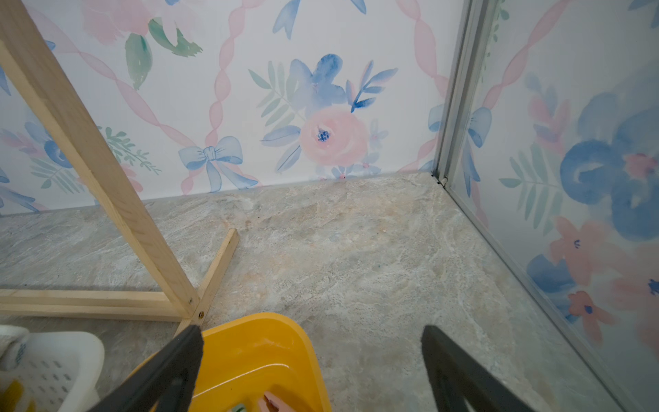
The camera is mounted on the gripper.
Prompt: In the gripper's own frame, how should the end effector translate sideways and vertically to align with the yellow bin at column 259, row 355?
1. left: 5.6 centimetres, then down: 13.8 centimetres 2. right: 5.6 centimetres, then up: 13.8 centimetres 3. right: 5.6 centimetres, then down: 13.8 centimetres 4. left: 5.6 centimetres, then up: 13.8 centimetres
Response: 1. left: 5.6 centimetres, then down: 13.8 centimetres

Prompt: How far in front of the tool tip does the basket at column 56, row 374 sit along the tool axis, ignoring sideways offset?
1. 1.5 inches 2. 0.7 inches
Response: 1. 1.5 inches

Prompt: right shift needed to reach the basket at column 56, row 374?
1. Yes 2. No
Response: 2. No

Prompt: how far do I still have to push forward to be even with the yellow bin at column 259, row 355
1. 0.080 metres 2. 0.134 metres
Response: 1. 0.080 metres

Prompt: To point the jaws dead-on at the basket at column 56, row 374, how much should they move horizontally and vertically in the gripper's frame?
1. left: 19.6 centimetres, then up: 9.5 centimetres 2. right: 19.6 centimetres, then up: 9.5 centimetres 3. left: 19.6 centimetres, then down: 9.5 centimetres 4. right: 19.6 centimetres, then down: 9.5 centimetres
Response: 3. left: 19.6 centimetres, then down: 9.5 centimetres

